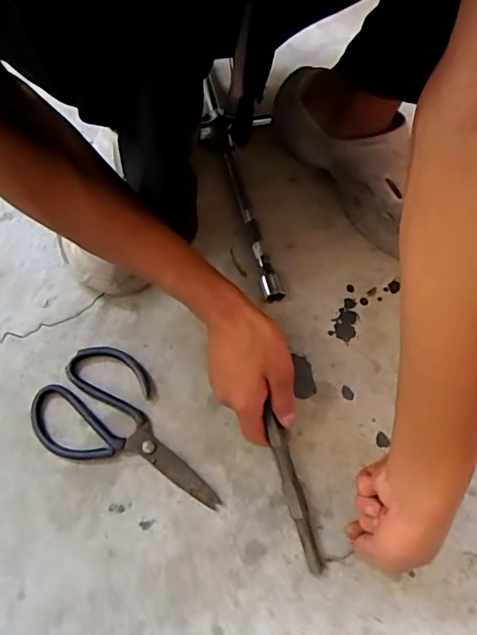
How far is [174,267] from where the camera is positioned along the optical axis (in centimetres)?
41.3

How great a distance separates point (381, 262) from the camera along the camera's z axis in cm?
59.9

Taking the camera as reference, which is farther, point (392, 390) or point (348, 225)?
point (348, 225)

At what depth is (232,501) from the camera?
1.542 ft

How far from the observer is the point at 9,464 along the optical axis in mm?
462

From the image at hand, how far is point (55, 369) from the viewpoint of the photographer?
50.8 centimetres

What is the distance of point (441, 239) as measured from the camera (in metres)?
0.255

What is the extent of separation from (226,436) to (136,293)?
0.593 feet

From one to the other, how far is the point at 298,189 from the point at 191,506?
1.283 ft

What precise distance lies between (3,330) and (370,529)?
399 millimetres

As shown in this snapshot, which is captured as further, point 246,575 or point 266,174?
point 266,174

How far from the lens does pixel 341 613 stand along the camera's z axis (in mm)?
449

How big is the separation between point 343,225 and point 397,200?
0.078 m

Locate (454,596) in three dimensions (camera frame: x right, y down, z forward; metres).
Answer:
(0.196, 0.253, 0.459)

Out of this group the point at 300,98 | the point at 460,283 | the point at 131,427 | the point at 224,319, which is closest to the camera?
the point at 460,283

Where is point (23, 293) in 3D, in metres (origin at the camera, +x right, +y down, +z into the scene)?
(-0.229, -0.026, 0.536)

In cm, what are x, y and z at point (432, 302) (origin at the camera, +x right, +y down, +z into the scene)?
(10.7, -0.9, 27.5)

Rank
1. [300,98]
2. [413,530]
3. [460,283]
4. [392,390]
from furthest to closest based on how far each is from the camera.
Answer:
[300,98] > [392,390] > [413,530] > [460,283]

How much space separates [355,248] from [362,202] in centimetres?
5.6

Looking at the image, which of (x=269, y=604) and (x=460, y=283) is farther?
(x=269, y=604)

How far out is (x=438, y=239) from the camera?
0.842 ft

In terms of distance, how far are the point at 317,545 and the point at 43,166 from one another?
389 millimetres

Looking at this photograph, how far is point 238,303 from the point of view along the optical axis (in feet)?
1.420
